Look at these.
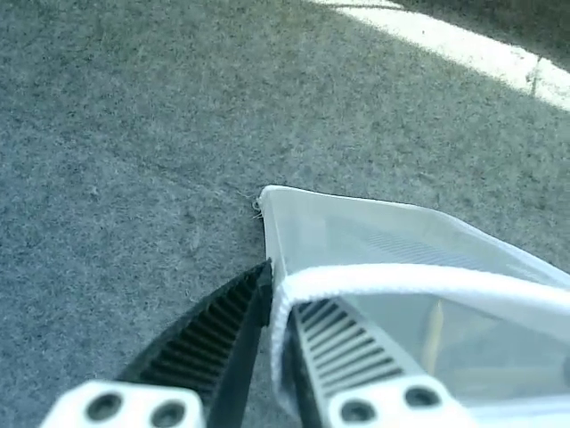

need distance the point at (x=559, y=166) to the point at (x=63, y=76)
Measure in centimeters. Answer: 38.5
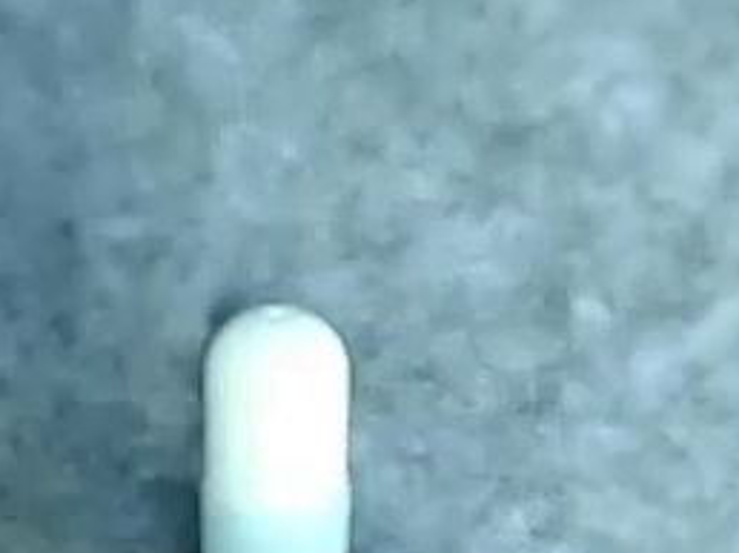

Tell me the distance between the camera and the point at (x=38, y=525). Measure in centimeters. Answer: 11.3
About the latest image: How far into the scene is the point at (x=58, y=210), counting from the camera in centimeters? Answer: 9.7
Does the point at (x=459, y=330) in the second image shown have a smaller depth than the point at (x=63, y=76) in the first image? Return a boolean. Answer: true
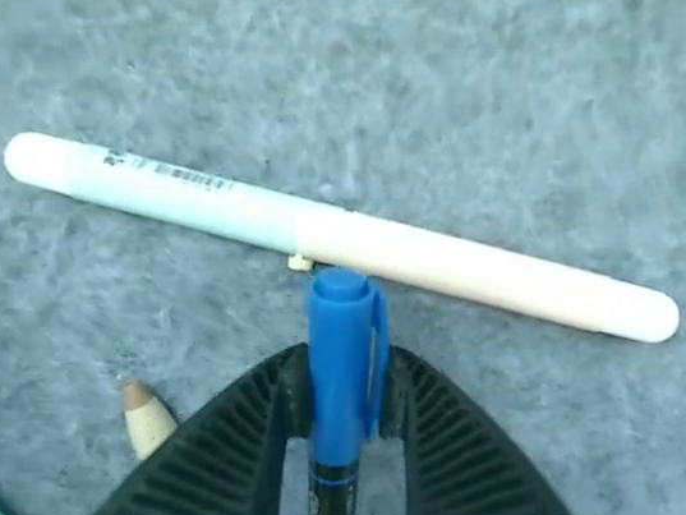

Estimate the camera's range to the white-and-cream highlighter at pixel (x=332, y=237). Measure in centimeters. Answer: 11.8
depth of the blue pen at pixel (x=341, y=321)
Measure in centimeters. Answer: 10.8
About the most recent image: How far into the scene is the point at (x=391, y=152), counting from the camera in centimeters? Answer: 12.0
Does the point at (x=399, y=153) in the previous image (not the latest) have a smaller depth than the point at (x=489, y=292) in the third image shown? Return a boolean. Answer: true
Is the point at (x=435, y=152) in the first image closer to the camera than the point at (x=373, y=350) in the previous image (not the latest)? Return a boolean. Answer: false
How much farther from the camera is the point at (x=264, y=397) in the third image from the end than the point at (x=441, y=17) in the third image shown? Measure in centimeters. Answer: 17.5
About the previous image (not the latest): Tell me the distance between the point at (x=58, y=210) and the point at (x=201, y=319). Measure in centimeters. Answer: 1.4
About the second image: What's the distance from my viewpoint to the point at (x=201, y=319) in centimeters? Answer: 10.1
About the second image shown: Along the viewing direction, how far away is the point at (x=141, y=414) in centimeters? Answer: 10.7
